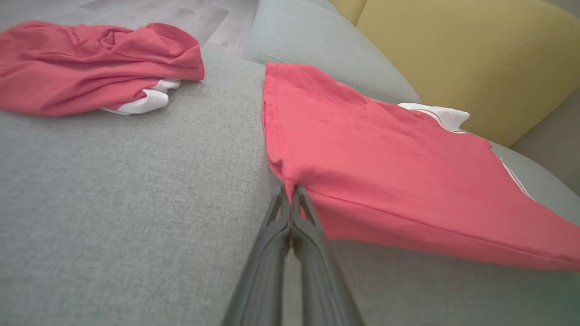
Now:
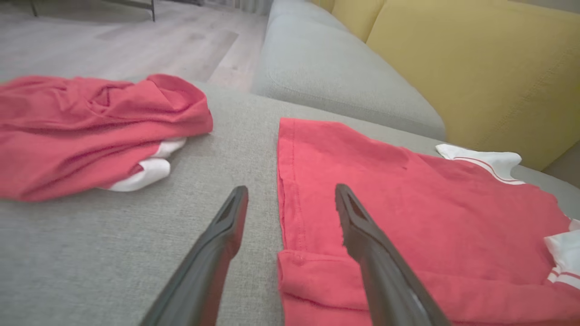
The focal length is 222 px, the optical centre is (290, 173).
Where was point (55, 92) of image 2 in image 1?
[68, 30]
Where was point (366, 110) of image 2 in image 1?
[348, 83]
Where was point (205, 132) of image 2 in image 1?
[197, 79]
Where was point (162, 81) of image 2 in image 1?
[161, 29]
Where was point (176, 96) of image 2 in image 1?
[173, 43]
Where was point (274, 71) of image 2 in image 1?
[262, 42]
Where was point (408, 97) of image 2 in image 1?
[389, 75]
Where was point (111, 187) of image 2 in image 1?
[119, 108]
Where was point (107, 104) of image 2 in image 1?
[112, 43]
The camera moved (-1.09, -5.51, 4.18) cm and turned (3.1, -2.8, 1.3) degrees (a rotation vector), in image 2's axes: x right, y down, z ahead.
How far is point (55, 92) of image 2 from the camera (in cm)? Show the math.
In image 1: (68, 30)
Lens distortion: too large to triangulate
Depth ~ 17.8 cm
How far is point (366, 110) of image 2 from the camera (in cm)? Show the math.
In image 1: (348, 83)
Lens distortion: small
With the camera's turn undone = (348, 83) rotated by (-3.1, 2.8, -1.3) degrees = (357, 94)
Disparity in y = 94 - 110 = -16 px
Pixels from centre = 94 - 173 = -79 px
Depth = (focal length * move down - pixels from centre * move ahead) / disparity = (222 * (-5.51) - (-79) * 4.18) / (-16) = (-1223.22 - (-330.22)) / (-16) = -893 / (-16) = 55.8 cm
